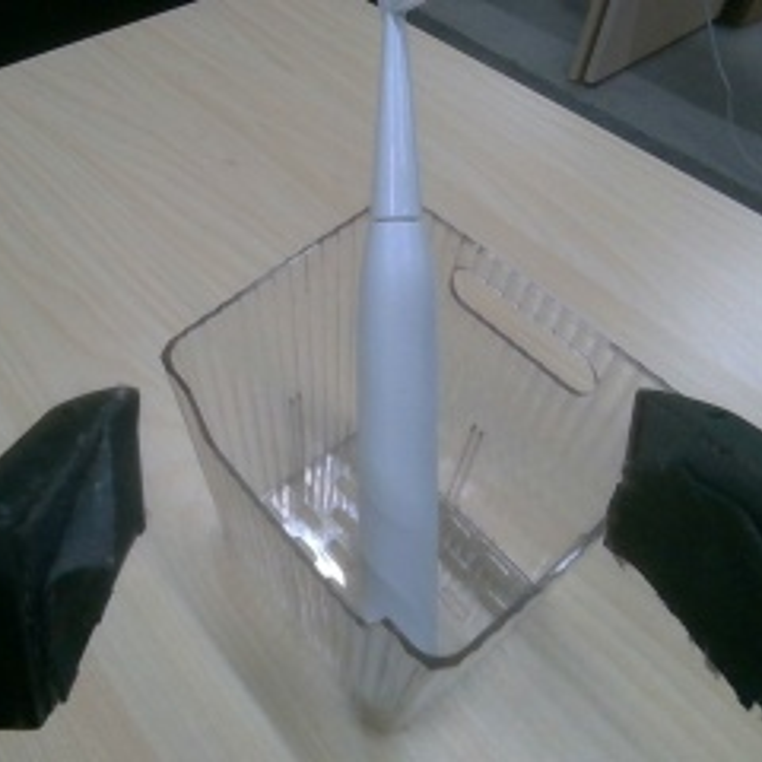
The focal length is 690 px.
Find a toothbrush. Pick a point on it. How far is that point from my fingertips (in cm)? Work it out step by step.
Where the fingertips would meet: at (370, 421), depth: about 11.2 cm
Toothbrush: at (398, 331), depth: about 19.3 cm
Forward = object depth - fingertip depth = 19.3 - 11.2 = 8.1 cm
Right of the fingertips: about 1.4 cm
Down from the fingertips: about -2.0 cm
Distance = sqrt(forward^2 + right^2 + down^2) = sqrt(8.1^2 + 1.4^2 + (-2.0)^2) = 8.5 cm
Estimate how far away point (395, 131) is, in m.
0.192
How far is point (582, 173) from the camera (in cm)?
39.6
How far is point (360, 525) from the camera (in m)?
0.208
